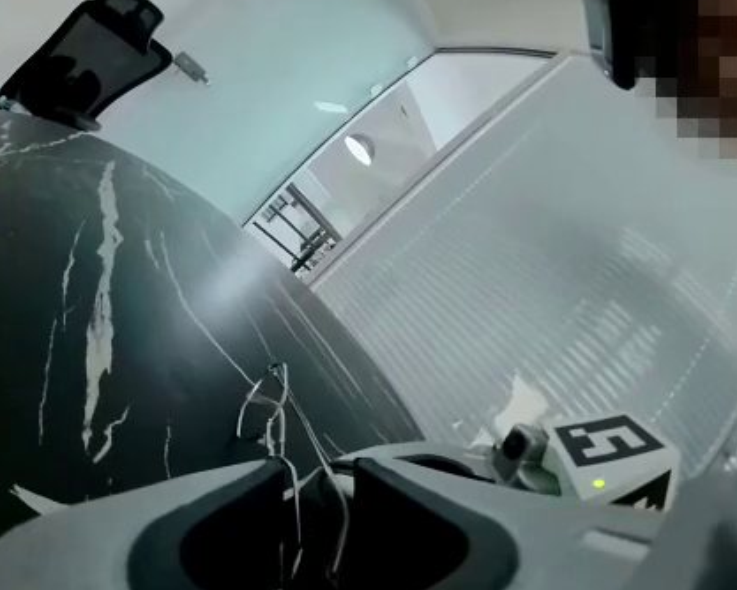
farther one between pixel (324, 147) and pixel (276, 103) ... pixel (324, 147)
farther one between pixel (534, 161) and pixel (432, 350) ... pixel (534, 161)
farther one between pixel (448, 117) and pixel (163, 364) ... pixel (448, 117)
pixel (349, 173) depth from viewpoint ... 3.26 meters
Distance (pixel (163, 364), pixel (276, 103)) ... 1.70 meters
